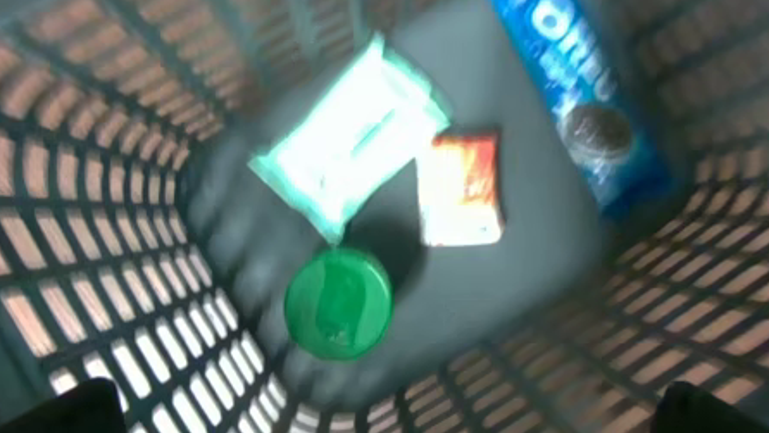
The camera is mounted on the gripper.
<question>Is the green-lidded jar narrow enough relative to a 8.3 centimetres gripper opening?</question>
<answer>yes</answer>
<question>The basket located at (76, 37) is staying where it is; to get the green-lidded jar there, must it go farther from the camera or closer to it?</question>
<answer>closer</answer>
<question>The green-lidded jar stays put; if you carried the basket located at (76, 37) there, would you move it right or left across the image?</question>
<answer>right</answer>
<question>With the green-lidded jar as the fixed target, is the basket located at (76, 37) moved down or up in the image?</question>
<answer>down</answer>
